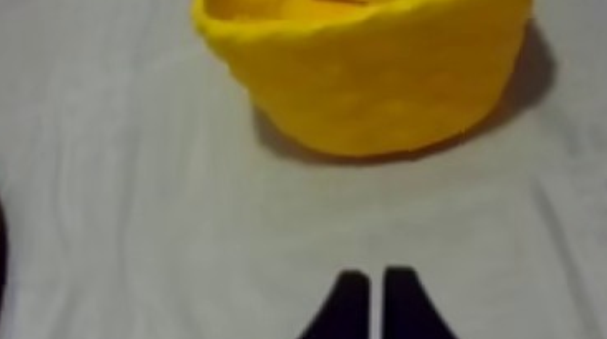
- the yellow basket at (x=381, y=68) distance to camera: 29.4cm
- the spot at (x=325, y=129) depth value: 33.6cm
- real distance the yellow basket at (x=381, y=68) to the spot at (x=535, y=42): 15.1cm
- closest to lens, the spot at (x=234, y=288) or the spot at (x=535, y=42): the spot at (x=234, y=288)
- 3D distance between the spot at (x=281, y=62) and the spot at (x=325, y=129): 5.6cm
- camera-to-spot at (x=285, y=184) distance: 36.1cm
